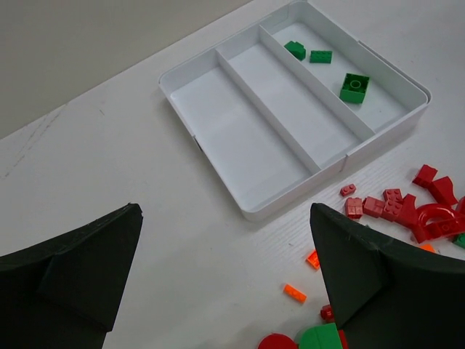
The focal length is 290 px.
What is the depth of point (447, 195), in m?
0.309
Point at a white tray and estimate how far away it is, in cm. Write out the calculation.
Pixel: (264, 112)
Edges: (204, 152), (371, 50)
Size in pixels = √((371 - 204)² + (152 - 50)²) = 196 px
Real size ≈ 26.6 cm
Depth = focal length × real size / size in pixels = 290 × 26.6 / 196 = 39.4 cm
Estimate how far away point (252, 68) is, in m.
0.450
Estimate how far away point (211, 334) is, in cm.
29.8
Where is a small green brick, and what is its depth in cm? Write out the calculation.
Pixel: (317, 56)
Edges: (309, 57), (331, 57)
Size in pixels = 331 - 309 = 22 px
Real size ≈ 3.2 cm
Depth = focal length × real size / size in pixels = 290 × 3.2 / 22 = 42.2 cm
